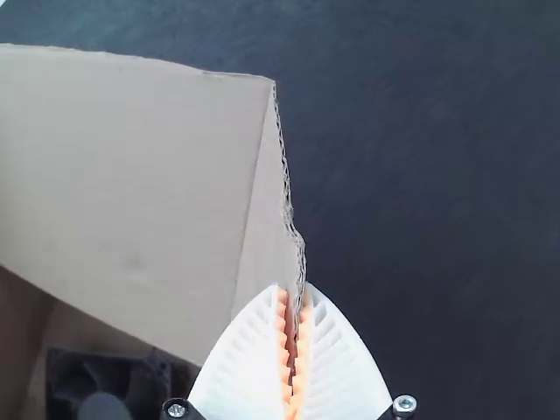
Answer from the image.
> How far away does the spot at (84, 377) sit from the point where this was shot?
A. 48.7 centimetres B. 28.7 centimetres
B. 28.7 centimetres
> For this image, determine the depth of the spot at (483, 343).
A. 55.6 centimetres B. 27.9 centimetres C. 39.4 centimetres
B. 27.9 centimetres
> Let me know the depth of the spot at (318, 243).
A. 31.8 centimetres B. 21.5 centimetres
A. 31.8 centimetres
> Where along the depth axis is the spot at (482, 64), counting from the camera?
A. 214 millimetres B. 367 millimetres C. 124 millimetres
B. 367 millimetres
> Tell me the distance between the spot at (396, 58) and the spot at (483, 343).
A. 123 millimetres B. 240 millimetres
B. 240 millimetres
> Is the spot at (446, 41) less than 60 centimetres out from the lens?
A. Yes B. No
A. Yes
